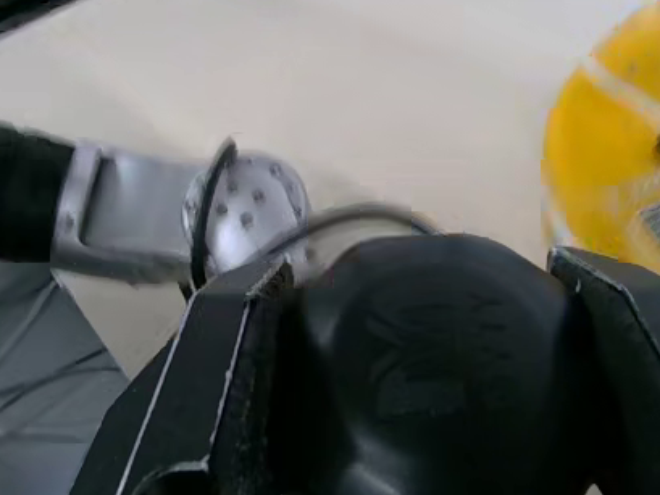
viewer distance to the black handle at column 417, row 399:
2.8 inches.
the point at column 200, row 389 z-depth:
2.6 inches.
far object the point at column 44, row 139 vs the point at column 10, row 476:
The point at column 10, row 476.
deeper object, the point at column 186, row 411 vs the point at column 563, row 278:
The point at column 563, row 278.
camera depth of the point at column 534, row 279:
3.2 inches.
viewer distance to the point at column 607, row 368:
3.0 inches.
point-to-point distance the black handle at column 417, row 399–the point at column 200, row 389:
0.9 inches.
